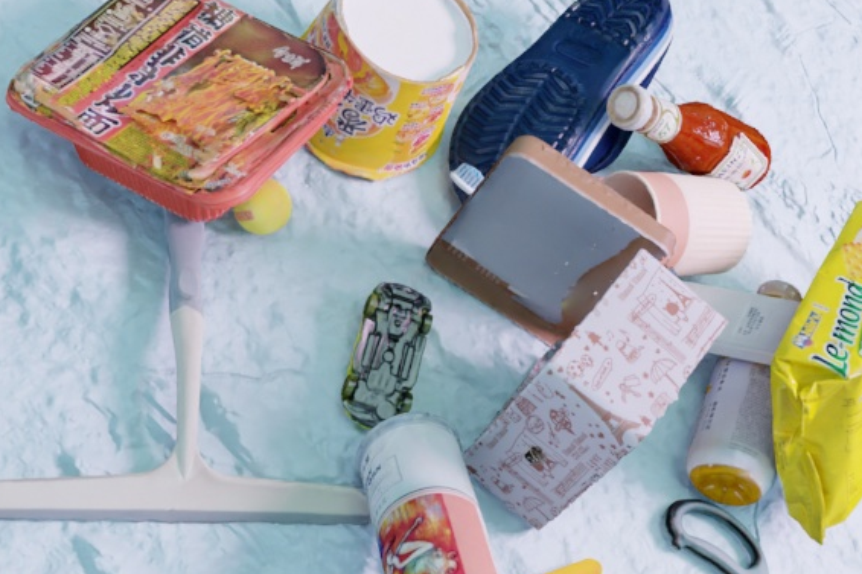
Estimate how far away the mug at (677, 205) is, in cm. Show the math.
Edge pixels: (617, 193), (746, 194)
Real size ≈ 10.2 cm
Size in the image = √((746 - 617)² + (194 - 193)²) = 129 px
Focal length ≈ 1400 px
Distance from the camera = focal length · real size / size in the image = 1400 · 10.2 / 129 = 110.7 cm
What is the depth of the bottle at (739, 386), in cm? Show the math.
Edge pixels: (766, 281), (733, 506)
Real size ≈ 17.5 cm
Size in the image = √((766 - 733)² + (506 - 281)²) = 227 px
Distance from the camera = focal length · real size / size in the image = 1400 · 17.5 / 227 = 107.9 cm
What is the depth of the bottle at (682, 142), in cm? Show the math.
Edge pixels: (610, 94), (768, 174)
Real size ≈ 14.1 cm
Size in the image = √((768 - 610)² + (174 - 94)²) = 177 px
Distance from the camera = focal length · real size / size in the image = 1400 · 14.1 / 177 = 111.5 cm
